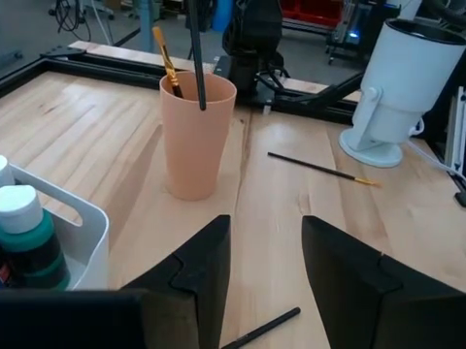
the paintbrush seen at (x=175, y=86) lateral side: Left.
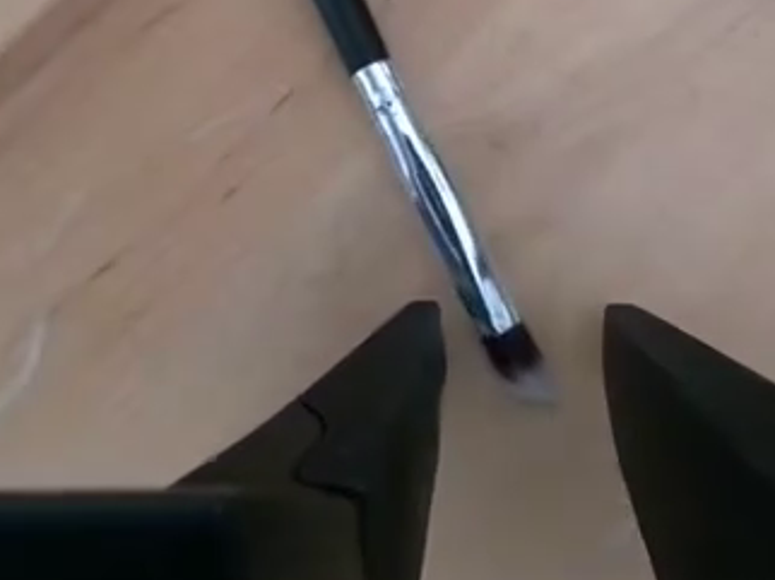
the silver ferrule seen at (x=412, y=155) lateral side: Left.
